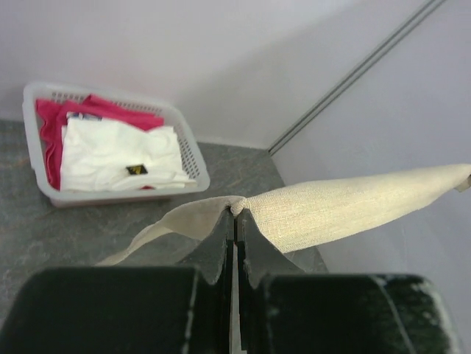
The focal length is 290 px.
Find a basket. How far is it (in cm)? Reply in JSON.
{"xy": [57, 92], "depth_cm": 57.7}
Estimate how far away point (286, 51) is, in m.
0.745
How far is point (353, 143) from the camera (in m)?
0.939
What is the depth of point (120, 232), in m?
0.595
